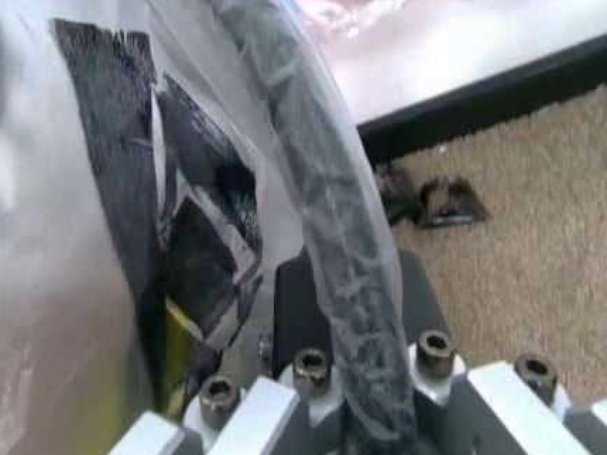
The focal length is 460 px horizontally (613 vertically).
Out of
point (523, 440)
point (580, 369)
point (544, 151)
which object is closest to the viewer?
point (523, 440)

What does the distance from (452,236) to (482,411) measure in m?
0.39

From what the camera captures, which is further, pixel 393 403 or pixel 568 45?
pixel 568 45

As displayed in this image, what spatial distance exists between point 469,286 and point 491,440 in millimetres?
369

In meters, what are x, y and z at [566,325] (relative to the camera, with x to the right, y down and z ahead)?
(0.219, 0.061, 0.387)

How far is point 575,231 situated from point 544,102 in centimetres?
10.2

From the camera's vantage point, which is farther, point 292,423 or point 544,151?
point 544,151

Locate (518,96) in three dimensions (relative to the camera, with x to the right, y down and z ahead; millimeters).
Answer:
(207, -94, 449)

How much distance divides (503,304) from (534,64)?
0.554 ft

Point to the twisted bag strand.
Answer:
(355,308)

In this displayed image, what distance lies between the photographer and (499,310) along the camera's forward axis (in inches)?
16.12

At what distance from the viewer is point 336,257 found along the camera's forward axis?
0.09m

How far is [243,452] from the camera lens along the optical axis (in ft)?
0.23

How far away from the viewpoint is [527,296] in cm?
40.6

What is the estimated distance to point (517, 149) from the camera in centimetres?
45.5

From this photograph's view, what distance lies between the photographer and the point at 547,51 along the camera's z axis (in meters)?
0.42

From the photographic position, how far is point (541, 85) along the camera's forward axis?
44.1cm

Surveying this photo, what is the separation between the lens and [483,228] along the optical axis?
0.44 metres
